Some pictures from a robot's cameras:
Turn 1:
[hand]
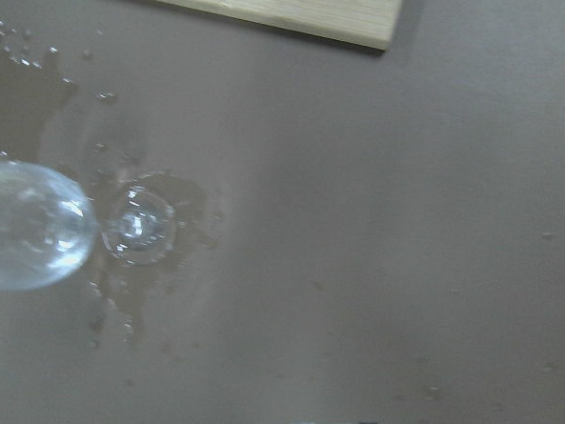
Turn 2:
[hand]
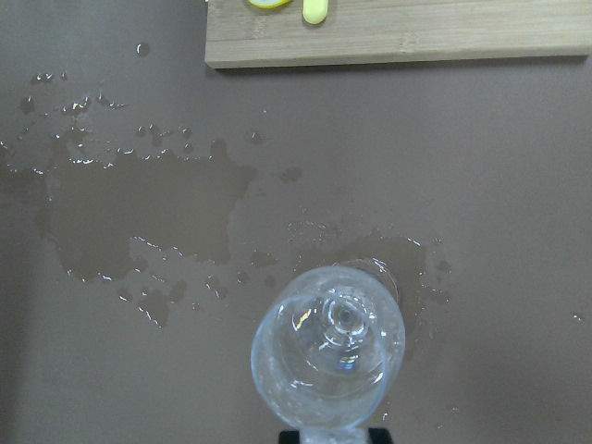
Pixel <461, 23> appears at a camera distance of 0.352m.
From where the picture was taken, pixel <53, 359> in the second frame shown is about 0.455m away.
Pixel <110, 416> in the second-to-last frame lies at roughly 0.410m from the camera.
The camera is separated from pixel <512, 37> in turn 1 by 0.355m.
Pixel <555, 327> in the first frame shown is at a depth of 0.338m.
